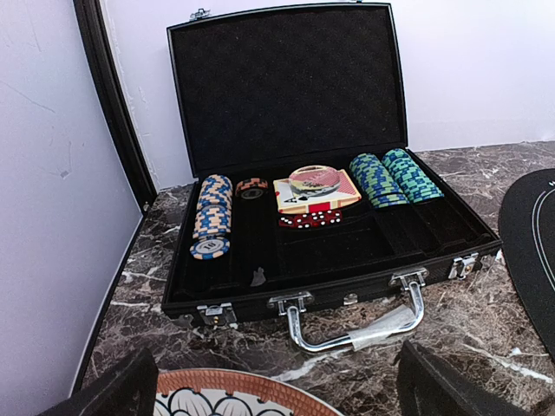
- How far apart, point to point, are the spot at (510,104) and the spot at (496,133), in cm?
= 7
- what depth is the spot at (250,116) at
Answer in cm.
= 36
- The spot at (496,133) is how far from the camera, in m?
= 0.45
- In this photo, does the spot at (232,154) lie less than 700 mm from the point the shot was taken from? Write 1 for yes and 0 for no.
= 1
